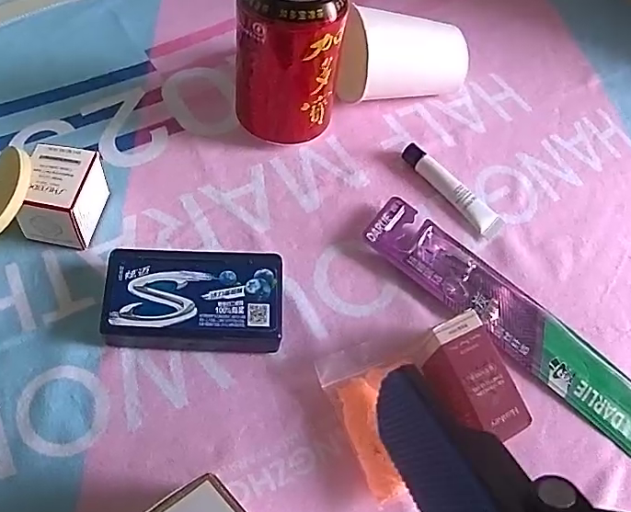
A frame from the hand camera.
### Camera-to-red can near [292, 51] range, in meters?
0.302 m

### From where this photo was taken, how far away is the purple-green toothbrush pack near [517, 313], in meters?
0.323 m

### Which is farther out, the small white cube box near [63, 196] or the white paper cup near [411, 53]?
the white paper cup

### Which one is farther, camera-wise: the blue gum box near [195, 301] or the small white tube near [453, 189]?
the small white tube

